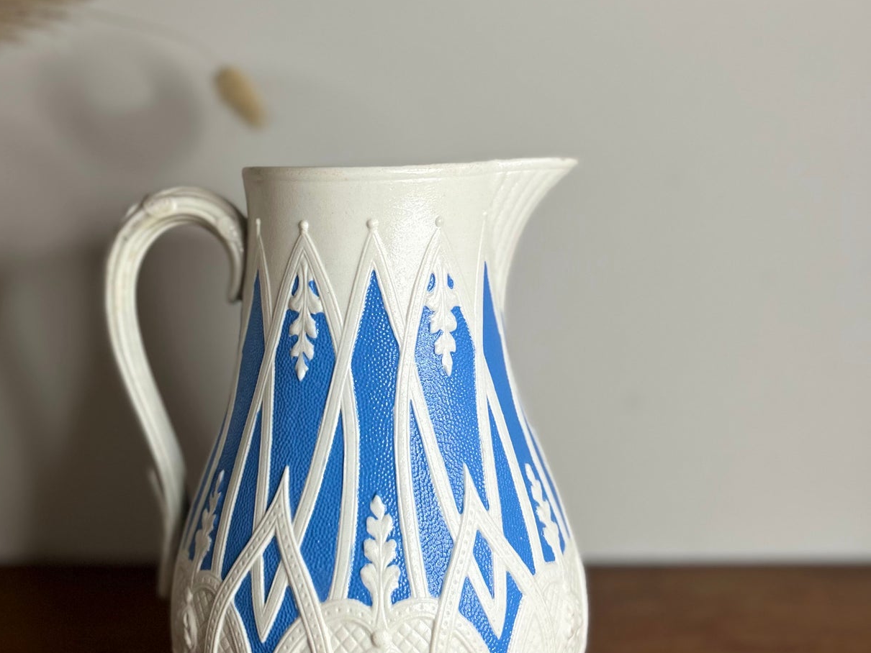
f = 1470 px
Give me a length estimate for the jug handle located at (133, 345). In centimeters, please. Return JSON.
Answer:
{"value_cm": 14.1}
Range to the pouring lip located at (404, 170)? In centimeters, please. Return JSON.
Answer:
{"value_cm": 45.3}
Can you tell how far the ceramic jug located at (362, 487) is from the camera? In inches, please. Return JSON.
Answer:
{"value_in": 17.8}
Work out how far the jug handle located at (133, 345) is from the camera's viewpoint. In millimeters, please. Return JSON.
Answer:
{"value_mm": 518}
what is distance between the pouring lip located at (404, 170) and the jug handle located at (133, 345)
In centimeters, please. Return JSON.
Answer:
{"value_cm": 12.7}
